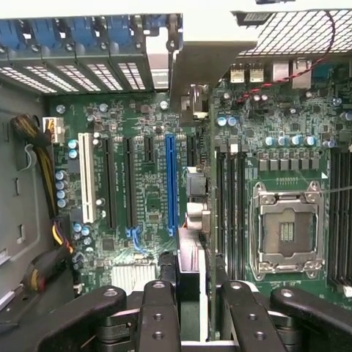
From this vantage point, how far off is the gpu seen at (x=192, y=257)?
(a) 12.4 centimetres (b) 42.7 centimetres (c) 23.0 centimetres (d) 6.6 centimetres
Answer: a
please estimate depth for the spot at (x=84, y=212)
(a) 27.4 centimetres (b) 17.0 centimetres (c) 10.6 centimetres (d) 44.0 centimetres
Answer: a
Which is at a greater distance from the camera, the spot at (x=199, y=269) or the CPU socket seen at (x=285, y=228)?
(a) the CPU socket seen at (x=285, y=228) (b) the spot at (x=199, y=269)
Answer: a
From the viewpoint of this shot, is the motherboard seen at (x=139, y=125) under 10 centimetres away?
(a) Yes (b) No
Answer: b
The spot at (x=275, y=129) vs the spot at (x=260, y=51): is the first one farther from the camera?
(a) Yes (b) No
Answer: a
